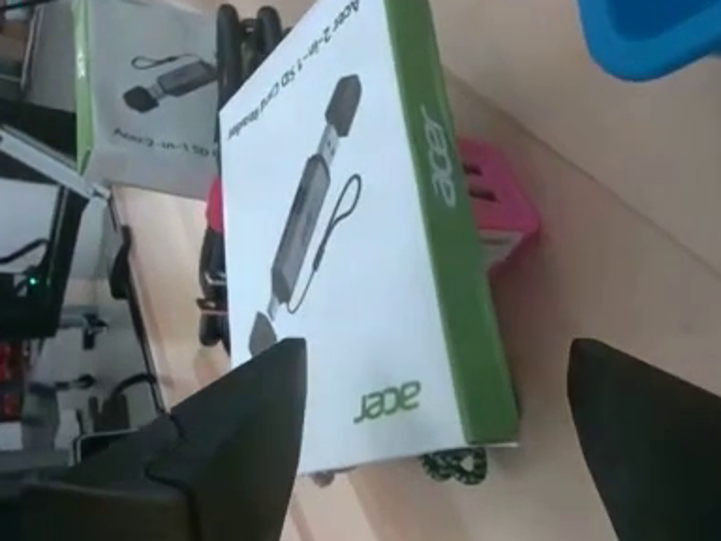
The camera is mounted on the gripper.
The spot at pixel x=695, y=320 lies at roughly 5in from the camera.
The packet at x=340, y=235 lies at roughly 5in from the camera.
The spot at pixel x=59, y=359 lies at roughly 141in from the camera.
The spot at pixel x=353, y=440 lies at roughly 5in from the camera.
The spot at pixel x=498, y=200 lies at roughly 6in from the camera.
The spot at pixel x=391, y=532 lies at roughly 8in from the camera.
